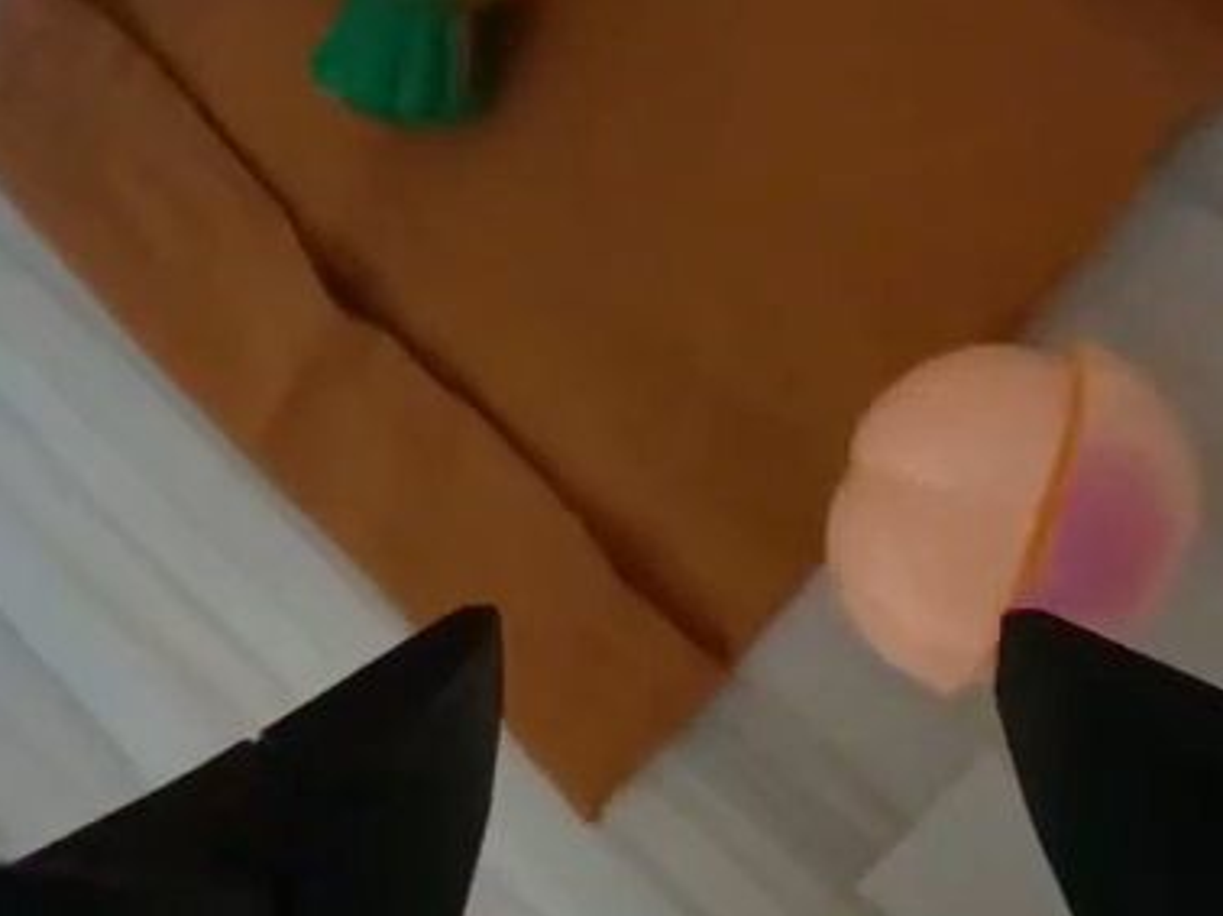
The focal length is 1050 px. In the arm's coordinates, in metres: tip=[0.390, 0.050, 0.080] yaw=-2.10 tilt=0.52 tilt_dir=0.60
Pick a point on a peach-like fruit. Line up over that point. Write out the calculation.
Peach-like fruit: at (1007, 513)
Spot straight below the gripper: (885, 579)
Error right in the picture ≈ 0.017 m
Error up in the picture ≈ 0.011 m
Picture right, in the arm's axes = (cos(yaw), sin(yaw)) = (cos(-2.10), sin(-2.10)) = (-0.505, -0.863)
Picture up, in the arm's axes = (-sin(yaw), cos(yaw)) = (0.863, -0.505)
Move = error right * picture right + error up * picture up = 0.017 * (-0.505, -0.863) + 0.011 * (0.863, -0.505) = (0.001, -0.020) m
Goal = tip + move = (0.390, 0.050) + (0.001, -0.020) = (0.391, 0.030) m
Length of the move = sqrt(0.001^2 + (-0.020)^2) = 0.02002 m
Lined up before the move (within 0.02 m)? 0.02002 >= 0.02, so no
